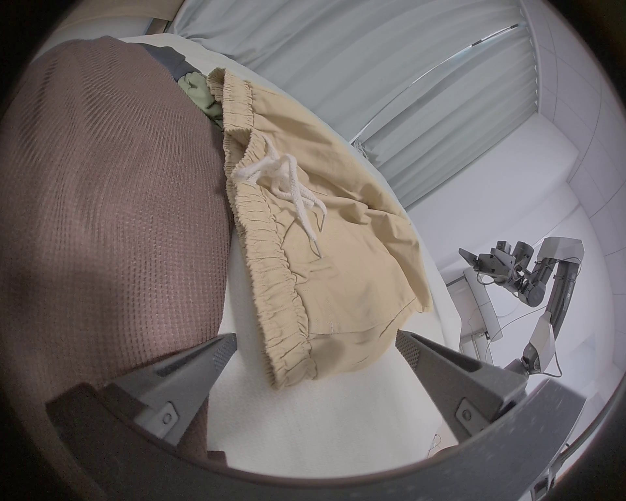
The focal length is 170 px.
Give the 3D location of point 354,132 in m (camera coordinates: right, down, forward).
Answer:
(0.319, -0.912, 1.124)

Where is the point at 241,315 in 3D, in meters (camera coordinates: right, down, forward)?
(-0.045, 0.040, 0.097)

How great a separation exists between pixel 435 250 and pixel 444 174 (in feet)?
3.129

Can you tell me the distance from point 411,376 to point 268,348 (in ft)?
0.725

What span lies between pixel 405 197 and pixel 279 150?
2079mm

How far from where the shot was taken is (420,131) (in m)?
1.106

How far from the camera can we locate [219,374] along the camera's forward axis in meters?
0.069

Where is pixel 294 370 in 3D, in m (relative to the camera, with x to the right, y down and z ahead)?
(-0.011, 0.070, 0.086)

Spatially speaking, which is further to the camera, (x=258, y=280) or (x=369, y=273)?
(x=369, y=273)

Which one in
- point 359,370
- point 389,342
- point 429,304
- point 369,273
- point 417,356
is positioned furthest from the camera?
point 429,304

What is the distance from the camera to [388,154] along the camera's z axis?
52.03 inches

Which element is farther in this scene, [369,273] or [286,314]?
[369,273]

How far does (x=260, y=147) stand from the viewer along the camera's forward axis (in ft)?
0.394

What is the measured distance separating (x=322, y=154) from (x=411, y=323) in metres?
0.294

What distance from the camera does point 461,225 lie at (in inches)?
65.42

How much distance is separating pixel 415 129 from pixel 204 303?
1.710m

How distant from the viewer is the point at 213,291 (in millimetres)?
85

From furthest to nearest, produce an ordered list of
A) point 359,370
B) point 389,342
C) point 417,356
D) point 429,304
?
point 429,304, point 389,342, point 359,370, point 417,356

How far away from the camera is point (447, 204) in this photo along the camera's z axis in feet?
5.659

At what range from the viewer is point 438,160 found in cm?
138.6

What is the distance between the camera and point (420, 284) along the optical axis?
309 millimetres

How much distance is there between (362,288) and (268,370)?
5.60 inches

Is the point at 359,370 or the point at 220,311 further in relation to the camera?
the point at 359,370
